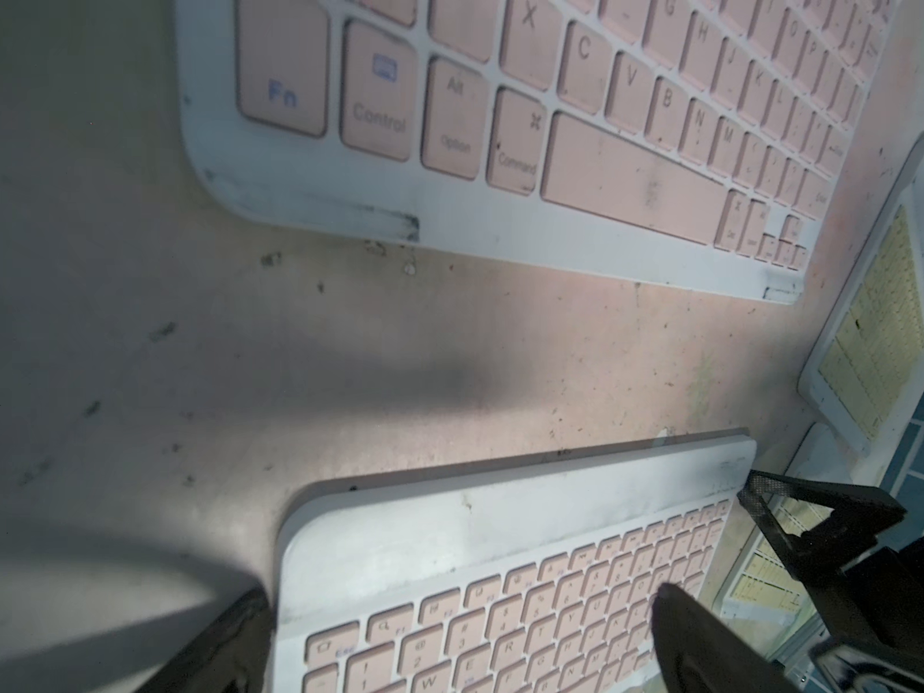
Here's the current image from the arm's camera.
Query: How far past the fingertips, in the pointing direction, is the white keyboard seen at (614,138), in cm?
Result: 5.5 cm in the pointing direction.
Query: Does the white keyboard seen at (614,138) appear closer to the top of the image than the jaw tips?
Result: Yes.
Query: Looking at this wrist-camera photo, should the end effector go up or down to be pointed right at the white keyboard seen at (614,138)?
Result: Up, in the camera frame.
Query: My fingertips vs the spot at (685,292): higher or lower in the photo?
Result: In the photo, the fingertips appear lower than the spot at (685,292).
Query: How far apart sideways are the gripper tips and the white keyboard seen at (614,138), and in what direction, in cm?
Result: I'd say 4.0 cm to the right.
